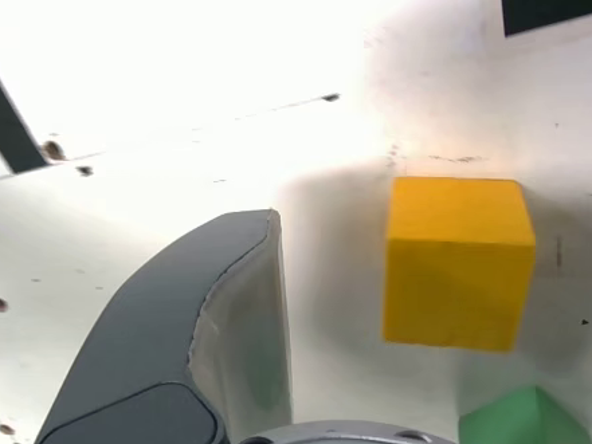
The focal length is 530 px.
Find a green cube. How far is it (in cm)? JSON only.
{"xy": [526, 424], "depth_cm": 20.9}
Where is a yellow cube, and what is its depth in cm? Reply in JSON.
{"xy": [458, 263], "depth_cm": 14.3}
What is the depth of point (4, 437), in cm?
34.5
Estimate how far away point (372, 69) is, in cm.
16.1
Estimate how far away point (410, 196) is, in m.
0.165
